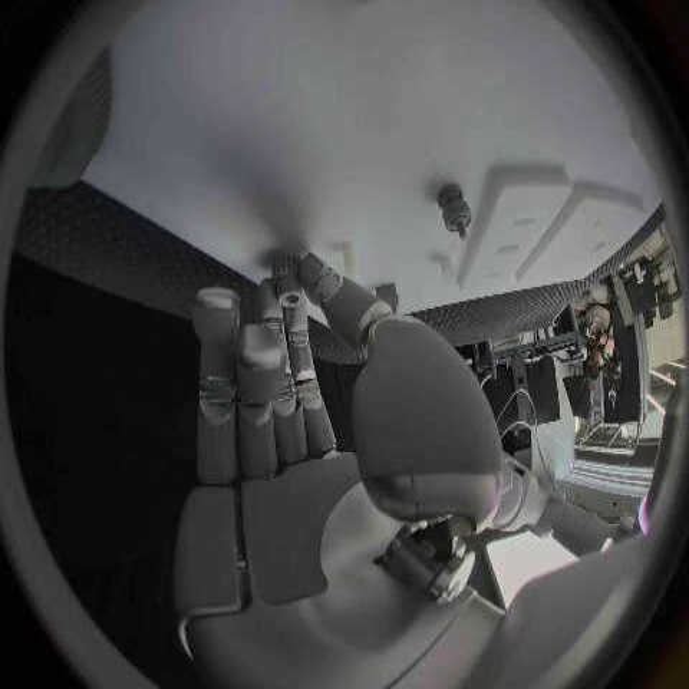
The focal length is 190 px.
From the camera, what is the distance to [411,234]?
0.349 ft

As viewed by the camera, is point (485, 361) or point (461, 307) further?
point (485, 361)

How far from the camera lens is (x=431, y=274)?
15.2cm

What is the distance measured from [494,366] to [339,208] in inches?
49.23

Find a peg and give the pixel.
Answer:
(455,208)

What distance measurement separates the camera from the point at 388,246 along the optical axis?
0.116 meters

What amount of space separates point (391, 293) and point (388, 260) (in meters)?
0.033

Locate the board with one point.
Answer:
(361,116)

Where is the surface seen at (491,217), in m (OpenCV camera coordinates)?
(0.083, -0.055, 0.078)

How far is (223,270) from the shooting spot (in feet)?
0.396

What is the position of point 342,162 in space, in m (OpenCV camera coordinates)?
(0.001, -0.058, 0.064)

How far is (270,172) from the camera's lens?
0.064 m

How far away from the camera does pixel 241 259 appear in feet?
0.367

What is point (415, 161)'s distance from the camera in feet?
0.206

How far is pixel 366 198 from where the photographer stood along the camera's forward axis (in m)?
0.082

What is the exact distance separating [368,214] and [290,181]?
0.042 meters

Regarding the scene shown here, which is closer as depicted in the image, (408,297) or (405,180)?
(405,180)
